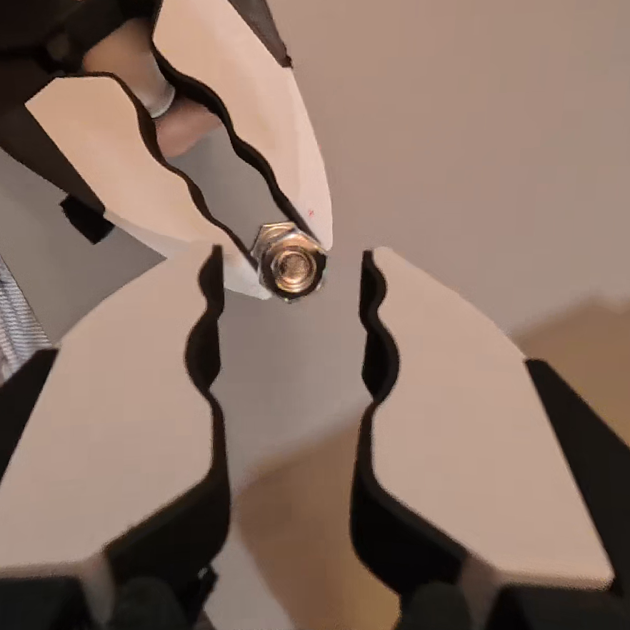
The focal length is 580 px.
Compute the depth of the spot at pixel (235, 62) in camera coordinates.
The camera is 16.7 cm from the spot at pixel (235, 62).

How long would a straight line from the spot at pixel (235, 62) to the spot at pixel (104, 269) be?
~17.6 cm

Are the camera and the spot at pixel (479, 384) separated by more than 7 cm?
yes

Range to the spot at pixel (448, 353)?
Somewhere near 9.8 cm.

